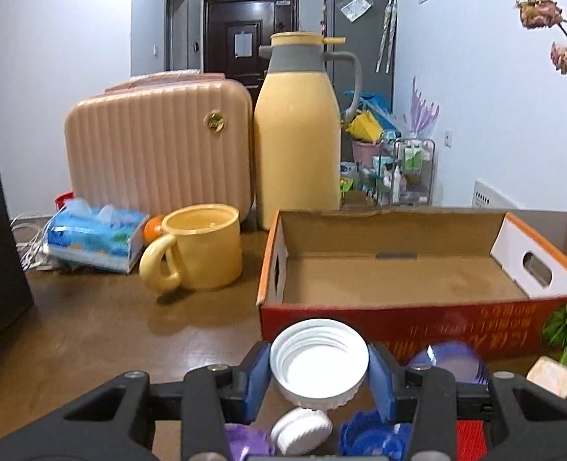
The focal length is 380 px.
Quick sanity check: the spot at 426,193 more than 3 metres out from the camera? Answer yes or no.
No
